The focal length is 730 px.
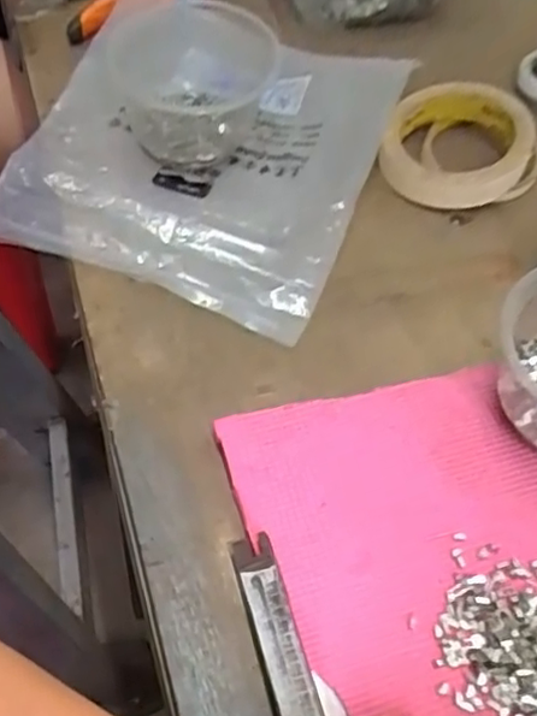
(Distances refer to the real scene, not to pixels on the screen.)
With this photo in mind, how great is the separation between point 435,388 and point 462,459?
5.0 centimetres

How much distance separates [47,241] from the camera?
49.4 centimetres

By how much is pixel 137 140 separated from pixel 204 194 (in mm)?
68

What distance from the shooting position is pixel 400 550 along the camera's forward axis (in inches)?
15.20

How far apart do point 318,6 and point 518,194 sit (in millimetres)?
232

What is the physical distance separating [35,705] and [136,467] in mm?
149

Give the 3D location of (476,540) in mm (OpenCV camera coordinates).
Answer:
(108, 98, 394)

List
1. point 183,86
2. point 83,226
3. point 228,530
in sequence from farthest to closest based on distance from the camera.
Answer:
1. point 183,86
2. point 83,226
3. point 228,530

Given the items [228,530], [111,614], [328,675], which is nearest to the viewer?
[328,675]

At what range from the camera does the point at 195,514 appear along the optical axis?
15.60 inches

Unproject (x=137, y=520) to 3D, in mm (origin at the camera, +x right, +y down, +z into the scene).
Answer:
(-71, 89, 388)

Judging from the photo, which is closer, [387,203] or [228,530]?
[228,530]

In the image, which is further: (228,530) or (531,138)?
(531,138)

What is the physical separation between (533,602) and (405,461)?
9.7 cm

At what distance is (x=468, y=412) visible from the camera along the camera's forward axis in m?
0.446

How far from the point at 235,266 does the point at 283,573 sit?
0.716 ft

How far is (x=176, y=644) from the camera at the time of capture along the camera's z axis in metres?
0.355

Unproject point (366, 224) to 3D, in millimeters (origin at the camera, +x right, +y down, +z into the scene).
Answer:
(63, -85, 535)

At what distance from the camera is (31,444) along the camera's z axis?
3.561 ft

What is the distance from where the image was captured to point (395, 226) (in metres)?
0.542

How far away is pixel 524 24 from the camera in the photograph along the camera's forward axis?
68.9cm

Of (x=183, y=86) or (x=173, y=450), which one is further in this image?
(x=183, y=86)

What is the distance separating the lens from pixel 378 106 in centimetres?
56.8
